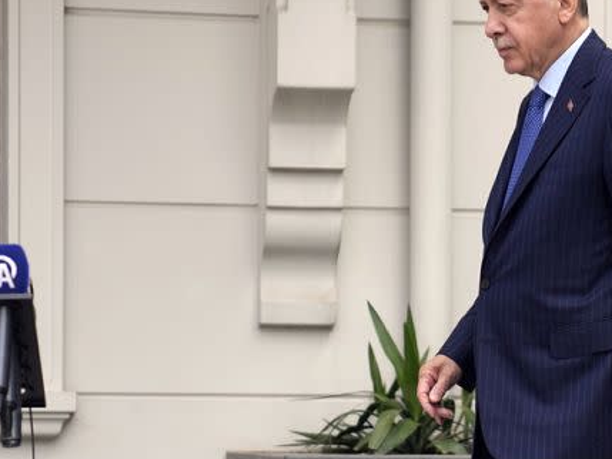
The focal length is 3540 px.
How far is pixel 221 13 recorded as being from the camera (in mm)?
11658

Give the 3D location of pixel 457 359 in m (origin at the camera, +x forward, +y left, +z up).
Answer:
(7.24, -0.31, -0.27)

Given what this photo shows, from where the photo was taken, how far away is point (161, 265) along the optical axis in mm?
11514

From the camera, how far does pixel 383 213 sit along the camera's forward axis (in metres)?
11.8

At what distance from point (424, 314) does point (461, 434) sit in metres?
0.75

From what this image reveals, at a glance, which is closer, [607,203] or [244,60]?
[607,203]

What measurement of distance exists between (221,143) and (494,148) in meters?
0.95

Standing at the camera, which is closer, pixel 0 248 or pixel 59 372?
pixel 0 248

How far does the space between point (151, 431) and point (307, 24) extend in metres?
1.41

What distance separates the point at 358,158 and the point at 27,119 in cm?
118

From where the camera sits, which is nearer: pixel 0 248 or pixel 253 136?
pixel 0 248

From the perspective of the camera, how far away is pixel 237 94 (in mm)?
11655

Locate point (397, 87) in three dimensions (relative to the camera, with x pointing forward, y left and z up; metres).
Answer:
(11.83, -0.30, 0.47)

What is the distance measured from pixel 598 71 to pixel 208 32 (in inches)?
201

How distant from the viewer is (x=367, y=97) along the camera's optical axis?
1180 cm

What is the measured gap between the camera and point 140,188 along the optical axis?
37.8ft

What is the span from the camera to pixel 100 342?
11.4m

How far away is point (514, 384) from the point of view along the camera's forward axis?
6.68 m

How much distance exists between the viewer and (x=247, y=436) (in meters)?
11.5

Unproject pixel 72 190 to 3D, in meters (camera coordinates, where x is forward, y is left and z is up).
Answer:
(11.42, 0.75, 0.13)

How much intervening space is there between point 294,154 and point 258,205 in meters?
0.30
